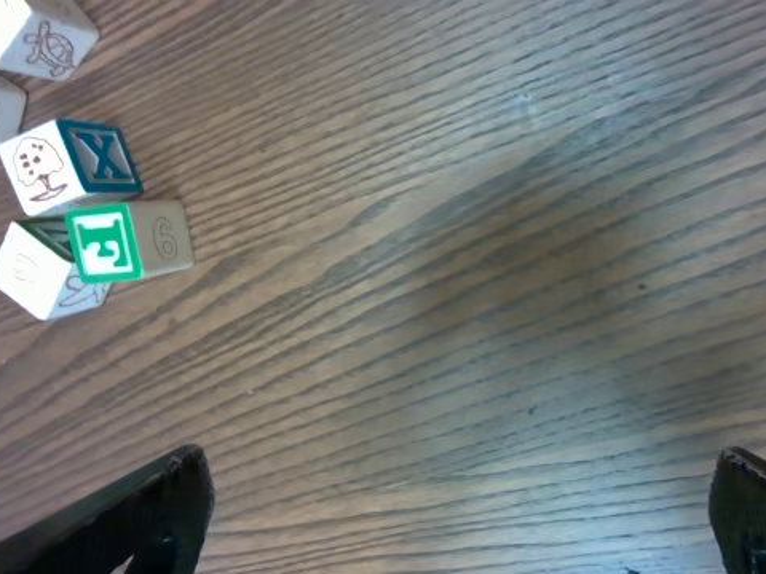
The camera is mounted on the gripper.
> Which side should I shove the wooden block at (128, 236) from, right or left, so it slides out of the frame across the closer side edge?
Right
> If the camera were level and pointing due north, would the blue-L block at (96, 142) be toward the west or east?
West
